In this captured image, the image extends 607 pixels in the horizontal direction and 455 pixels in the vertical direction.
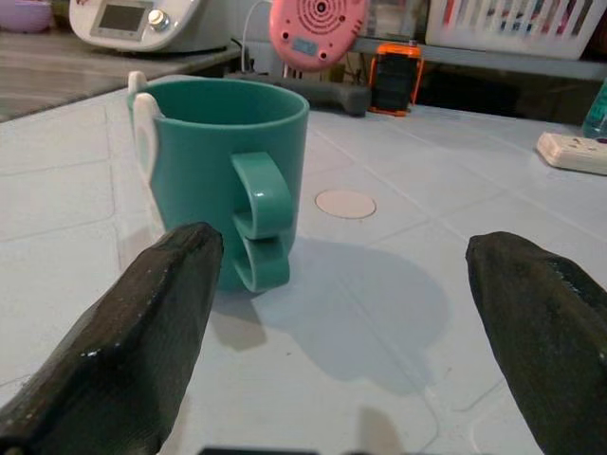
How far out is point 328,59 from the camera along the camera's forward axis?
0.54m

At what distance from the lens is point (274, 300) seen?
199mm

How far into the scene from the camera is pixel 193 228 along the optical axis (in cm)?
8.8

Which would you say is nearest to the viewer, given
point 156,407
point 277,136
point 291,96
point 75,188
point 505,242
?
point 156,407

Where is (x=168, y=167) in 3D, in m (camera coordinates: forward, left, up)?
(0.151, 0.054, 0.022)

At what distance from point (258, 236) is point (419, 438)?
0.10m

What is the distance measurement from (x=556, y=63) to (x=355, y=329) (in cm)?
53.0

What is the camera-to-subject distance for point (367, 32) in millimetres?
577

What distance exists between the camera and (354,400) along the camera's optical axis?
15.5 cm

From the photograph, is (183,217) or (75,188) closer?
(183,217)

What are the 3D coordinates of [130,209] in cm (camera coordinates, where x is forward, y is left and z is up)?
(26.4, 12.1, 0.9)

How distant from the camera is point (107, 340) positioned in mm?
57

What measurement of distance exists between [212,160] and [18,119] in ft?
1.26

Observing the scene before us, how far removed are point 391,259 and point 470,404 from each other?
9.7 centimetres

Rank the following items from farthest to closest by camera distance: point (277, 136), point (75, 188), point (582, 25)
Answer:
point (582, 25)
point (75, 188)
point (277, 136)

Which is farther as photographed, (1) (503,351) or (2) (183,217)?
(2) (183,217)

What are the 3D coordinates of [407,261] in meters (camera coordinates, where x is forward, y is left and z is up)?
(0.238, -0.063, -0.024)

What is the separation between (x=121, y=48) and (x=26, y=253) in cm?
62.0

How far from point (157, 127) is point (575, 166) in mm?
411

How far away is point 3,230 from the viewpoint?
233 mm

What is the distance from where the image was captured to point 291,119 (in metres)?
0.15

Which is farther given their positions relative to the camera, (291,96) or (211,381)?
(291,96)

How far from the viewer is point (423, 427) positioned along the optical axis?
0.482ft
